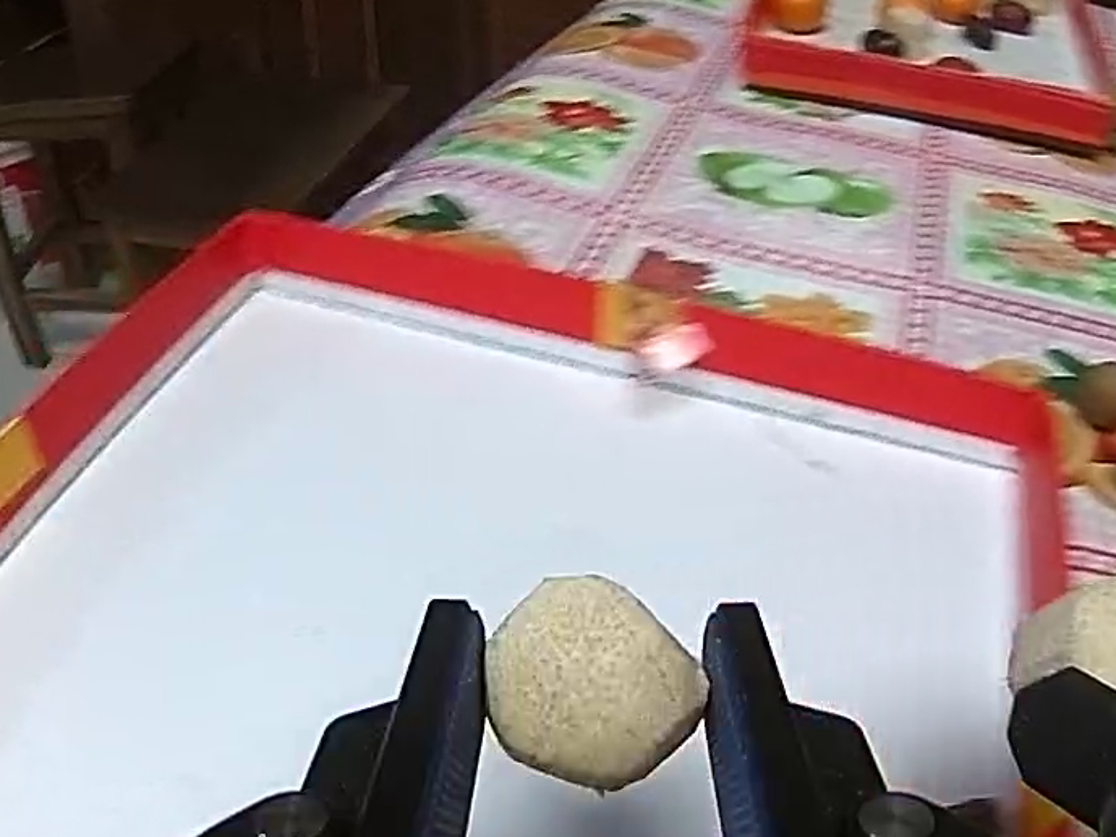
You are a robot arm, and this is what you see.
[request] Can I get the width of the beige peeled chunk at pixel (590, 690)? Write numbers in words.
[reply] Three centimetres.
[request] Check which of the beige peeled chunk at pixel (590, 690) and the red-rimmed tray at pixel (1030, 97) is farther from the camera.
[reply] The red-rimmed tray.
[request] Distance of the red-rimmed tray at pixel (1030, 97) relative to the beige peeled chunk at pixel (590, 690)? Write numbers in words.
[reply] Forty-four centimetres.
